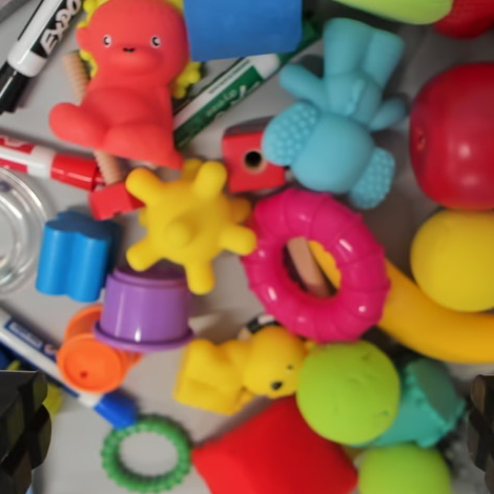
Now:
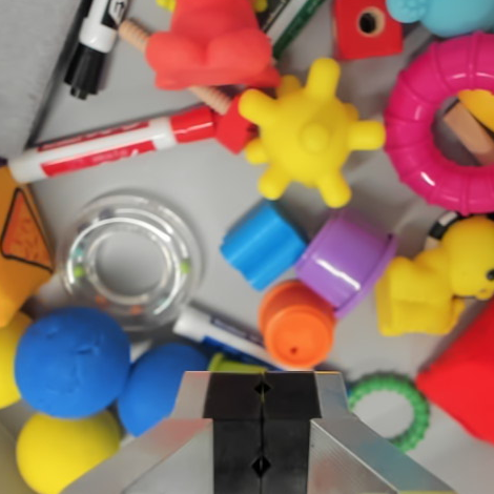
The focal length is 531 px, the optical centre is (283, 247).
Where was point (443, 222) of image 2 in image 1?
[261, 320]
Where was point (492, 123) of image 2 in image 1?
[323, 263]
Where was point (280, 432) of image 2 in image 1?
moved
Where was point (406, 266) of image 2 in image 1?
[207, 349]
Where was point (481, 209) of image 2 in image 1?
[288, 328]
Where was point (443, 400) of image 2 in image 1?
[200, 470]
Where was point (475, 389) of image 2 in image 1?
[225, 474]
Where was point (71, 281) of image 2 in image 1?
out of view
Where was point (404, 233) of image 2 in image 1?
[226, 316]
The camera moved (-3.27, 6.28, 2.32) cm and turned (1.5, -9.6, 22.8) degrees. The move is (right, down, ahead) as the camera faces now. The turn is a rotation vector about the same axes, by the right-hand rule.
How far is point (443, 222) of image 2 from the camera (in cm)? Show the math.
In image 1: (261, 320)
Lens distortion: small
Without the rotation = (261, 320) rotated by (-1.5, 9.6, -22.8) degrees = (381, 320)
Shift in y = 320 - 222 = 98 px
Pixels from centre = 320 - 247 = 73 px
Depth = (focal length * move down - pixels from centre * move ahead) / shift = (531 * 6.28 - 73 * 2.32) / 98 = (3334.68 - 169.36) / 98 = 3165.32 / 98 = 32.3 cm
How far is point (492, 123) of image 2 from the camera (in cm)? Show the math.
In image 1: (323, 263)
Lens distortion: small
Without the rotation = (323, 263) rotated by (-1.5, 9.6, -22.8) degrees = (418, 242)
Shift in y = 242 - 123 = 119 px
Pixels from centre = 242 - 247 = -5 px
Depth = (focal length * move down - pixels from centre * move ahead) / shift = (531 * 6.28 - (-5) * 2.32) / 119 = (3334.68 - (-11.6)) / 119 = 3346.28 / 119 = 28.1 cm
